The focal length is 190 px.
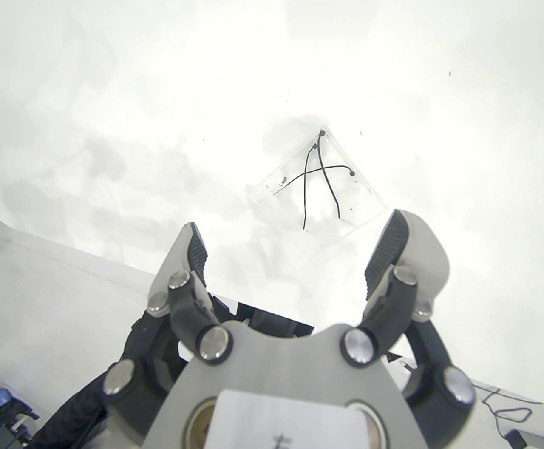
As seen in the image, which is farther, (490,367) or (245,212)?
(490,367)

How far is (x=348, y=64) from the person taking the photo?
0.164 m

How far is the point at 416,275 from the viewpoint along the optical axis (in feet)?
0.248

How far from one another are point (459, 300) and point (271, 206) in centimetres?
25.6

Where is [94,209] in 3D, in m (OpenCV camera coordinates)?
(-0.276, -0.001, 0.271)

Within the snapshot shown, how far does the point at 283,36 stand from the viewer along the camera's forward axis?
0.538ft

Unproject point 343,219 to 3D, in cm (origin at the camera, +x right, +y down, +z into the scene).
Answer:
(6.3, 1.1, 21.8)

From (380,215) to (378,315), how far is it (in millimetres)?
161

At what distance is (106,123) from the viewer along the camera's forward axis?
0.220 meters

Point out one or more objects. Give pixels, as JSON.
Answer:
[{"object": "clear tray", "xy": [365, 205]}]

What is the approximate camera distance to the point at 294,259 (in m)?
0.252

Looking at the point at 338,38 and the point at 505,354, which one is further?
the point at 505,354

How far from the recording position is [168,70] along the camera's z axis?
18.9 cm

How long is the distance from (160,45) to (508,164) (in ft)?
1.128

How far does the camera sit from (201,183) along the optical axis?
230 mm

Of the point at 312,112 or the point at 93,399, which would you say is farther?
the point at 93,399

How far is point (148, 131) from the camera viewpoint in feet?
0.708

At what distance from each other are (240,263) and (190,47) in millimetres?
248
